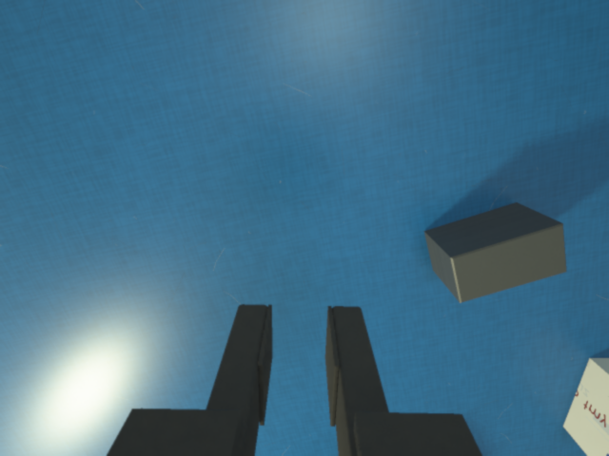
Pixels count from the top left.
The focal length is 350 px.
Let me know the depth of the block at pixel [496, 251].

161 mm

Let me know the depth of pixel [236, 234].

193 mm

Let me know the depth of pixel [526, 298].

213 mm

